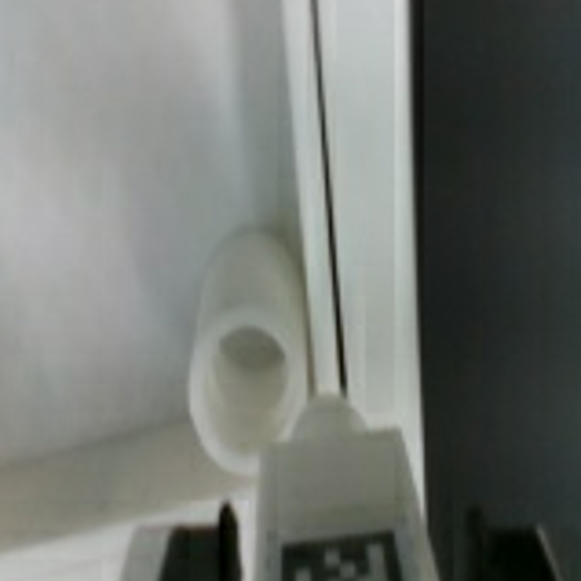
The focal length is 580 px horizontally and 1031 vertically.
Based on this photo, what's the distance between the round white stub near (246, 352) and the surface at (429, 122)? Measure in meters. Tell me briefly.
About 0.068m apart.
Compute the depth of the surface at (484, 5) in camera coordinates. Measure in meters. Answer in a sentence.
The surface at (484, 5) sits about 0.160m away.
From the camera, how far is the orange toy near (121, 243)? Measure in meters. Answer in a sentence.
I don't see an orange toy.
